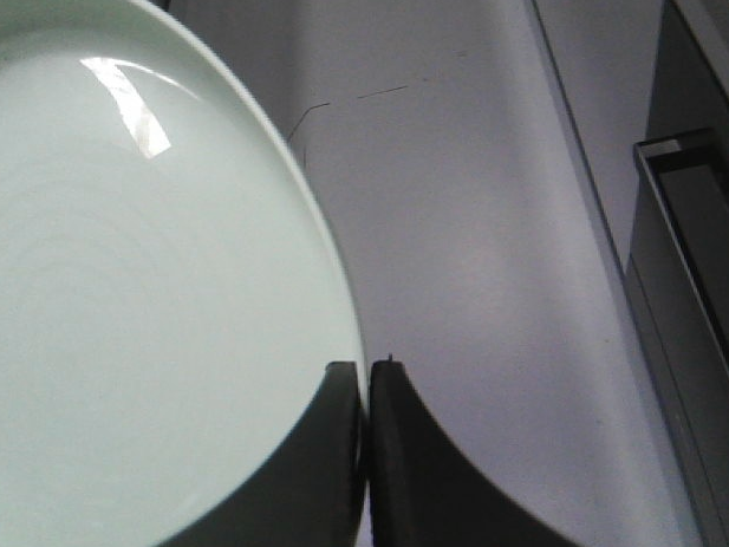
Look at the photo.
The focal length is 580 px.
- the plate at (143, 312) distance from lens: 6.4 inches
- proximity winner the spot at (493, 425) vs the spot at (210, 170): the spot at (210, 170)
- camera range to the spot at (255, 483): 2.9 inches
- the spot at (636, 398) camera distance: 44.2 inches
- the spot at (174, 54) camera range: 5.9 inches
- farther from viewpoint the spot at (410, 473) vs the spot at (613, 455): the spot at (613, 455)
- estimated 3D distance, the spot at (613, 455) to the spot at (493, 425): 9.0 inches
